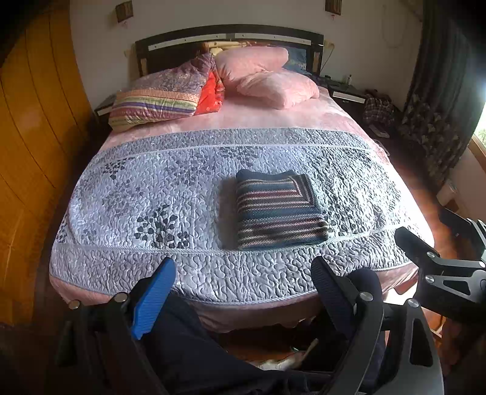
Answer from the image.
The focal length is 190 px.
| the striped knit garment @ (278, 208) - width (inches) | 10 |
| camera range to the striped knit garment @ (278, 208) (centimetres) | 52 |
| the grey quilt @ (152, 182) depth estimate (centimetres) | 65 |
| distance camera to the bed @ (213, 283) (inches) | 17 |
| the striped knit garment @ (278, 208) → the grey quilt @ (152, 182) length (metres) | 0.48 |
